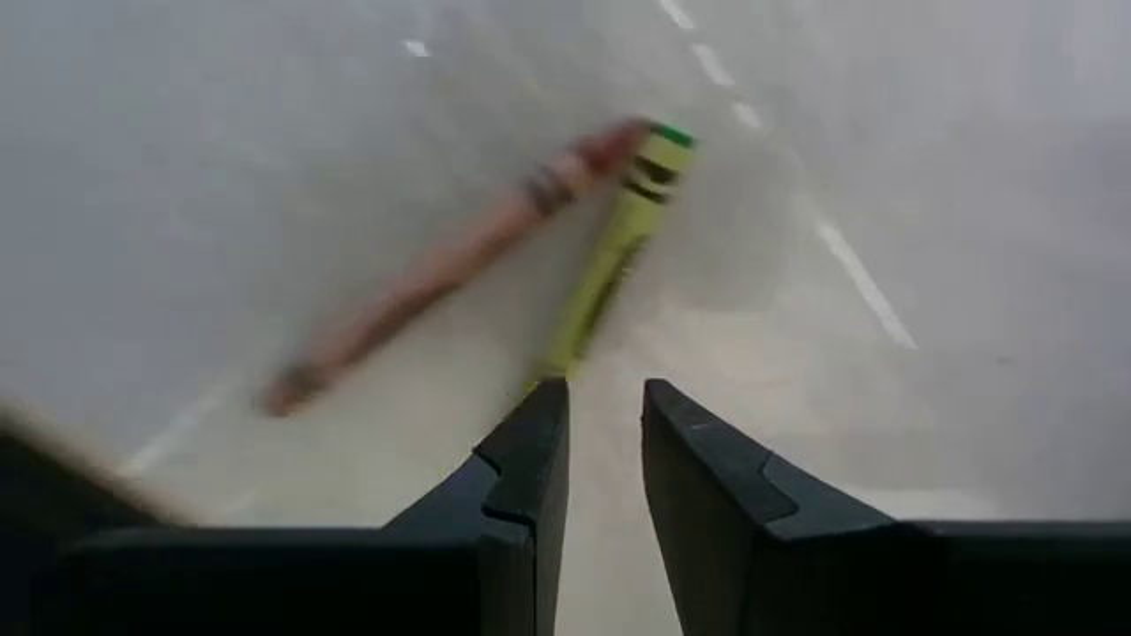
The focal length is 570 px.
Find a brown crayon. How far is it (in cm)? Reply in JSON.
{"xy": [568, 177], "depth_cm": 10.8}
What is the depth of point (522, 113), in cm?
10.4
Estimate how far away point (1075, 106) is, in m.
0.11
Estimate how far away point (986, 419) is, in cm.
13.8
